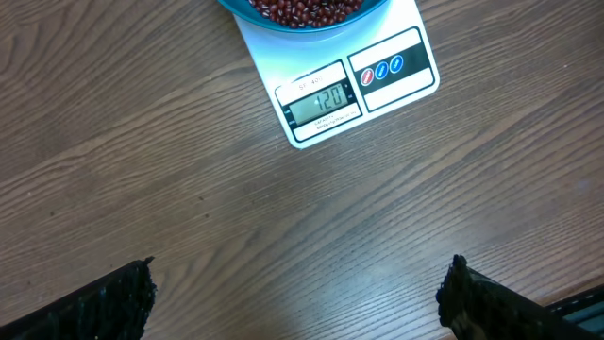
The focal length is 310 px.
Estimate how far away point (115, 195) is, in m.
0.322
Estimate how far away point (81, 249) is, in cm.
33.1
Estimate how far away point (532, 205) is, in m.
0.310
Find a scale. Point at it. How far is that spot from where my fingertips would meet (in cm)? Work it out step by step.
Where the fingertips would meet: at (300, 279), depth ≈ 9.5 cm
Scale: at (343, 74), depth ≈ 28.1 cm
Forward = object depth - fingertip depth = 28.1 - 9.5 = 18.6 cm
Right of the fingertips ≈ 3.8 cm
Down from the fingertips ≈ -12.2 cm
Distance = sqrt(forward^2 + right^2 + down^2) = sqrt(18.6^2 + 3.8^2 + (-12.2)^2) = 22.6 cm
